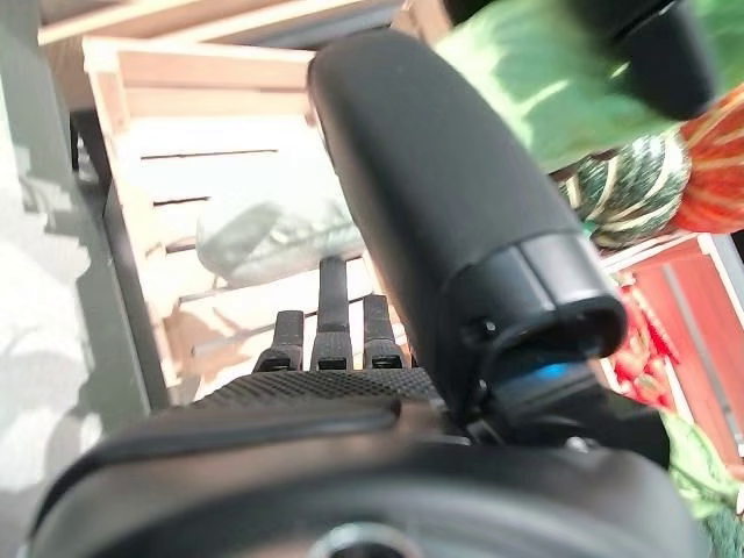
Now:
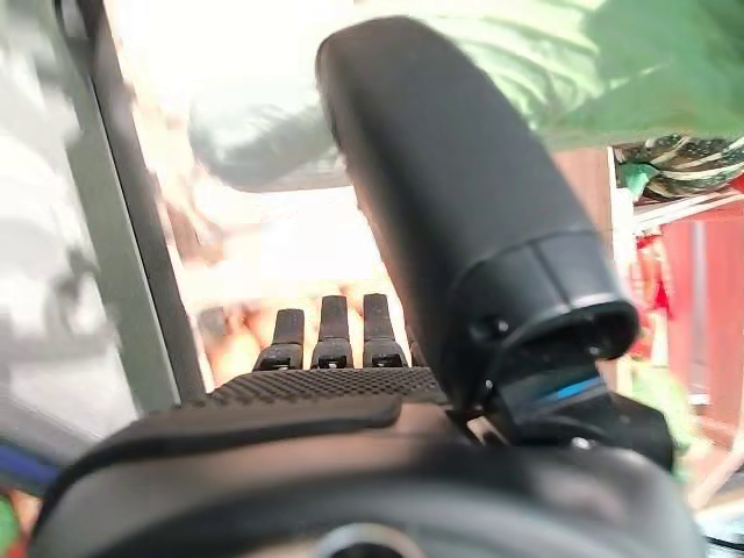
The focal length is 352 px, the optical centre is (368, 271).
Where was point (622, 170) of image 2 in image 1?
hidden
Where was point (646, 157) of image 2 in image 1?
[580, 216]
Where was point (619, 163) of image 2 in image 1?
hidden
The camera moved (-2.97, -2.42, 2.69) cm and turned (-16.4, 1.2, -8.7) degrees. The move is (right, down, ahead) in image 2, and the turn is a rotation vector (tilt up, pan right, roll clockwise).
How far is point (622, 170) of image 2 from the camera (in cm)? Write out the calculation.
In image 1: hidden, so can't triangulate
Estimated depth ≈ 36.8 cm
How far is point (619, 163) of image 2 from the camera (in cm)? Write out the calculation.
In image 1: hidden, so can't triangulate
Estimated depth ≈ 36.5 cm
